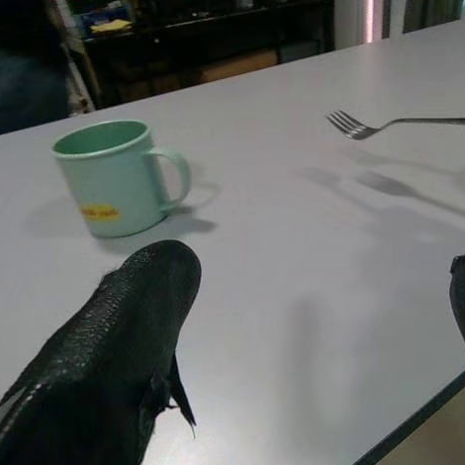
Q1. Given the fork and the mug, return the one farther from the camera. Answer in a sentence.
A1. That's the fork.

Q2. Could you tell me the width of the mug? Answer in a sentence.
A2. My estimate is 88 mm.

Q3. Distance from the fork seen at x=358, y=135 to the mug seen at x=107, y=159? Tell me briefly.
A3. About 258 mm, straight-line.

